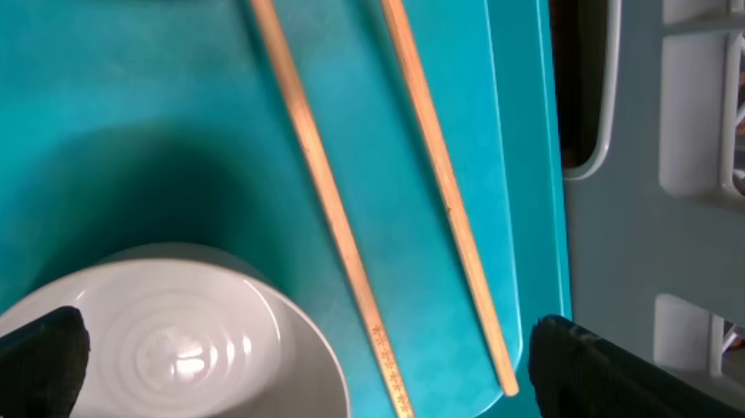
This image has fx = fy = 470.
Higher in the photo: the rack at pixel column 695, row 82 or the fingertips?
the rack at pixel column 695, row 82

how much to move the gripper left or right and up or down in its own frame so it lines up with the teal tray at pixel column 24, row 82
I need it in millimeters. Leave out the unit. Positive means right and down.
-97, -30

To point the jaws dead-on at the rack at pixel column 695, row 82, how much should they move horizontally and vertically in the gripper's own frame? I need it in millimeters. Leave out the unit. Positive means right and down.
115, -36

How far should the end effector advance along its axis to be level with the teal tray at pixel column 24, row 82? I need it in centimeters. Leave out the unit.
8.3

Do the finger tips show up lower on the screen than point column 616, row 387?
no

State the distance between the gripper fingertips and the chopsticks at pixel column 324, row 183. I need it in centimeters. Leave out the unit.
7.2

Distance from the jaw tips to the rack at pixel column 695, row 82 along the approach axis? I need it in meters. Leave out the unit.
0.063

